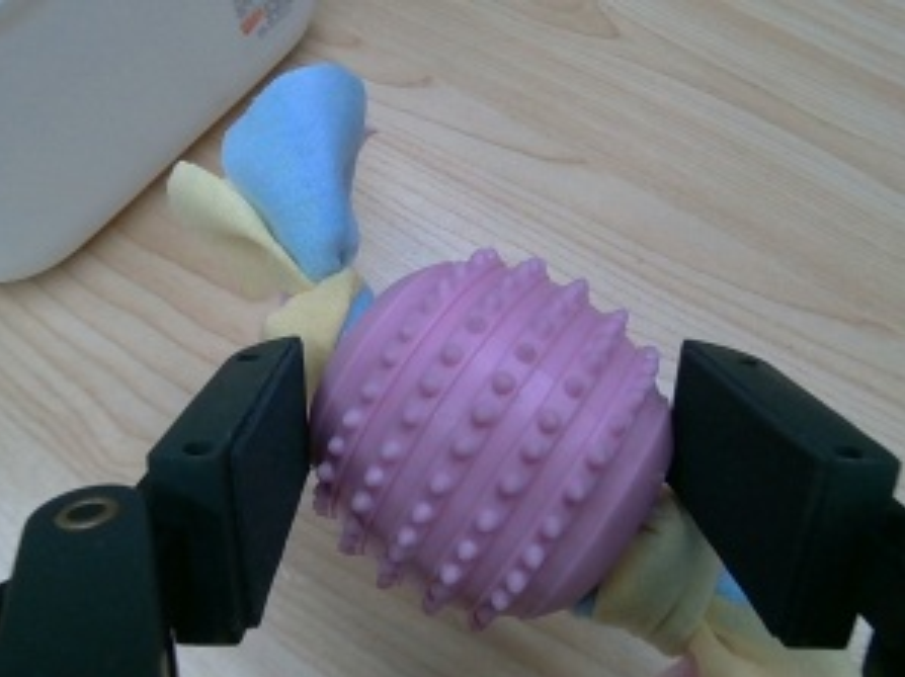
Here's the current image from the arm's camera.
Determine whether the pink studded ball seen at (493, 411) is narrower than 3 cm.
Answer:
No
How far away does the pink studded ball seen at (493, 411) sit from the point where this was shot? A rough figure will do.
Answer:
Around 9 cm
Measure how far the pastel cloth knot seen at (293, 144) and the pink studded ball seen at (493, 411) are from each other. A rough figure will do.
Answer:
Around 7 cm
